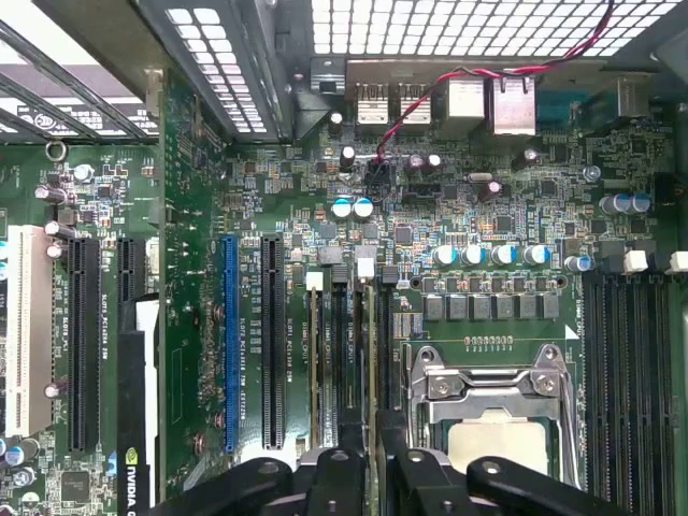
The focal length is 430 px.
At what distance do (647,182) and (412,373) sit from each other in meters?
0.14

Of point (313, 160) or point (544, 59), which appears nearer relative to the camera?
point (544, 59)

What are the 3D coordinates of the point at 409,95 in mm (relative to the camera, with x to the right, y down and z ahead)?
(28, -71, 178)

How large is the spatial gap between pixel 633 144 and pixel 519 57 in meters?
0.08

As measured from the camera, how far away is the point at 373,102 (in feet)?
0.58

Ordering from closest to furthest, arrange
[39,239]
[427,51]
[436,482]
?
[436,482] < [427,51] < [39,239]

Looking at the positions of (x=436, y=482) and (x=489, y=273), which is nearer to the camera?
(x=436, y=482)

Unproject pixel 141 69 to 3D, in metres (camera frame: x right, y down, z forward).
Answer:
(-0.057, -0.055, 0.120)

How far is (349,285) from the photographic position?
0.610 ft

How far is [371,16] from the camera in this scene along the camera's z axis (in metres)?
0.13

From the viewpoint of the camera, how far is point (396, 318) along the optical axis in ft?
0.62

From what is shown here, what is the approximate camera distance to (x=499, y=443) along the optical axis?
0.18 meters

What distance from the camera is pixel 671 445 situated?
0.622ft

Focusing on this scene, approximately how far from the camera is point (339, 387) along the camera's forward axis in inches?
7.31

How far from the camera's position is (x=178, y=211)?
12.7cm

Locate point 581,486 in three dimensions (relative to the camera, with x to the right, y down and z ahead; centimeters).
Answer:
(10.7, 9.9, 18.8)

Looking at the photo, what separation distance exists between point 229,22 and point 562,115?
15.7 centimetres

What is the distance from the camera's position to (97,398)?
184 mm

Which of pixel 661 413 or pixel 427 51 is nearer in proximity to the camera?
pixel 427 51

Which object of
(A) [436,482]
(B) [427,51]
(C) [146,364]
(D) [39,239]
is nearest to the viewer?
(A) [436,482]

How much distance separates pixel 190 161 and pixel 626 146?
192 millimetres

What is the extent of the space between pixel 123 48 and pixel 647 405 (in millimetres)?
242

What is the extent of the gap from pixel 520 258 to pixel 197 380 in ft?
0.47
